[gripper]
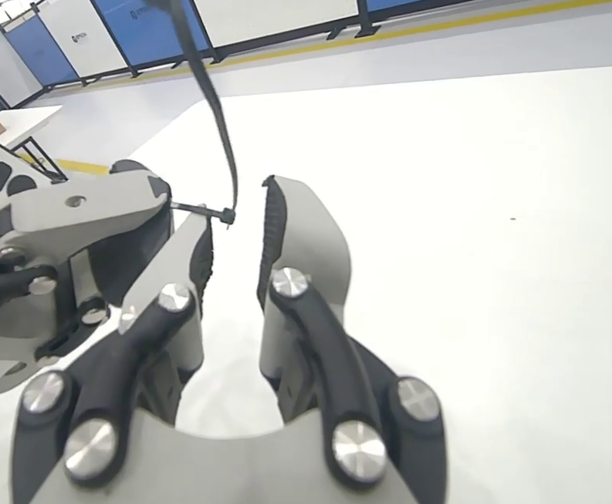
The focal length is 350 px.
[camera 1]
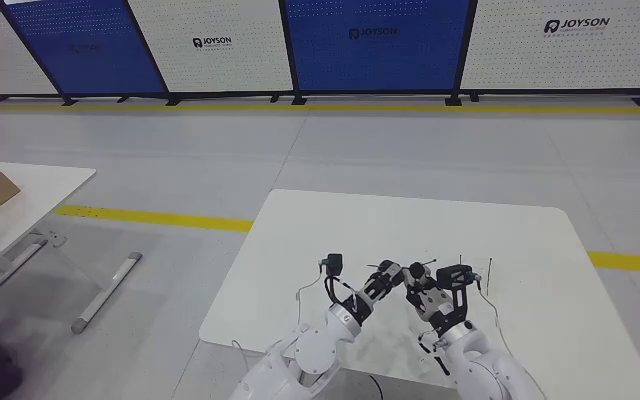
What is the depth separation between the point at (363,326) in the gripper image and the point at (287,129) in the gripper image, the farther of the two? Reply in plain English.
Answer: 19.2 centimeters behind.
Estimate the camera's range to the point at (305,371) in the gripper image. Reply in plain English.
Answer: Estimated at 7.9 centimeters.
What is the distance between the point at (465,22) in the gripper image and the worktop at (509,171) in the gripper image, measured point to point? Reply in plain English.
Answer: I'd say 208.2 centimeters.
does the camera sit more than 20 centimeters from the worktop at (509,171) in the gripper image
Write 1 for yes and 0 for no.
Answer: 1
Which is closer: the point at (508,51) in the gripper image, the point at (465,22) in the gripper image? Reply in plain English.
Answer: It's the point at (508,51) in the gripper image.
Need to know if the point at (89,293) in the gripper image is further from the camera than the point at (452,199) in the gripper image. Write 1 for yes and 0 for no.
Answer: 0
